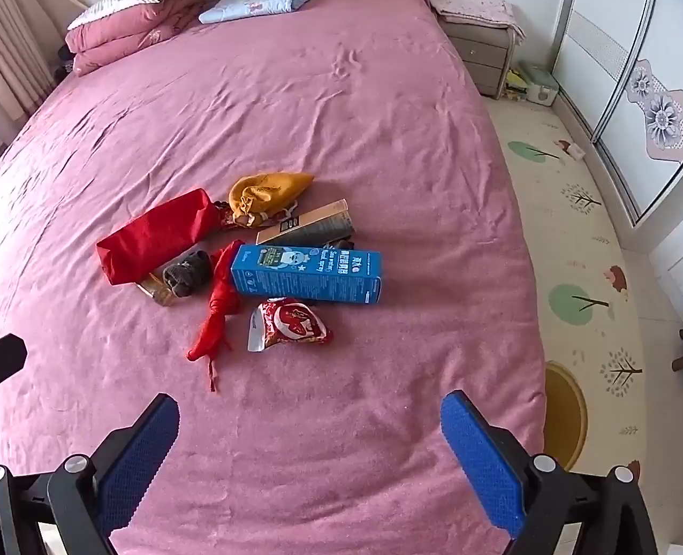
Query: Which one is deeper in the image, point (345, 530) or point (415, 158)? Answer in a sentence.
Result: Point (415, 158) is further away.
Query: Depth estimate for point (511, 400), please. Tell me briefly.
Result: Somewhere near 33.4 centimeters.
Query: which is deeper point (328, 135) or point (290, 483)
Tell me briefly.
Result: point (328, 135)
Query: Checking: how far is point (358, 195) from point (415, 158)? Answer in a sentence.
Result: They're about 14.3 centimeters apart.
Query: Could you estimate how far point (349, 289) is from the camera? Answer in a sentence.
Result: The depth is 37.9 centimeters.
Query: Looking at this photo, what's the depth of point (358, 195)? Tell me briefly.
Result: Close to 53.5 centimeters.
